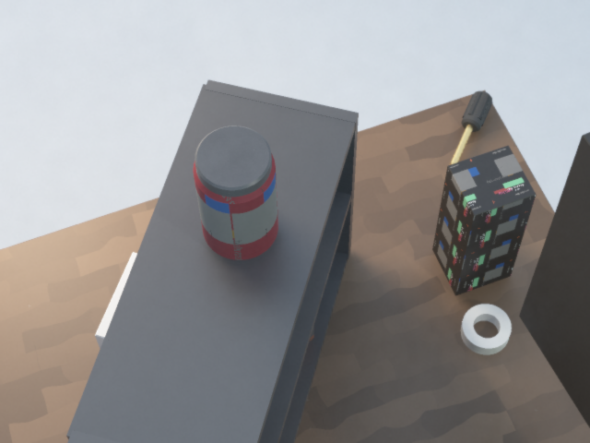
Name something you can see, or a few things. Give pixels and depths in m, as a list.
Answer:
- jar (236, 192): 1.044 m

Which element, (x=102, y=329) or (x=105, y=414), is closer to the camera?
(x=105, y=414)

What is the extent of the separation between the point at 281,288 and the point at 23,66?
5.078 ft

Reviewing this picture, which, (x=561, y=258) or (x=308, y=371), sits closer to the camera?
(x=561, y=258)

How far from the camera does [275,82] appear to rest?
98.38 inches

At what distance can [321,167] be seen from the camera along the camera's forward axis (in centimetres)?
120.5

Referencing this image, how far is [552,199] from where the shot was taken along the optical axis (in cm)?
234.9

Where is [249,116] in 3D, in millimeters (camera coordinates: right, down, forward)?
(-47, -108, 1237)

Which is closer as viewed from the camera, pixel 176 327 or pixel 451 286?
pixel 176 327

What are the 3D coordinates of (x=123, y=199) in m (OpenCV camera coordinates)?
(-0.339, -0.043, 2.363)

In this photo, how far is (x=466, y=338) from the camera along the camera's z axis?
141.9cm

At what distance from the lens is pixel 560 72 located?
8.209ft

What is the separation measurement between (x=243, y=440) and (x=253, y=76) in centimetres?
152.8

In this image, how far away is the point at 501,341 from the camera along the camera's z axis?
1.412 m

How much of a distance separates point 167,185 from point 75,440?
0.900 ft

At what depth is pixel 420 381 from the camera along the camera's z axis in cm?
140.9

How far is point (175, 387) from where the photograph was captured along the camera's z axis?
1090 mm

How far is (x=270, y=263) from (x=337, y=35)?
147.7cm
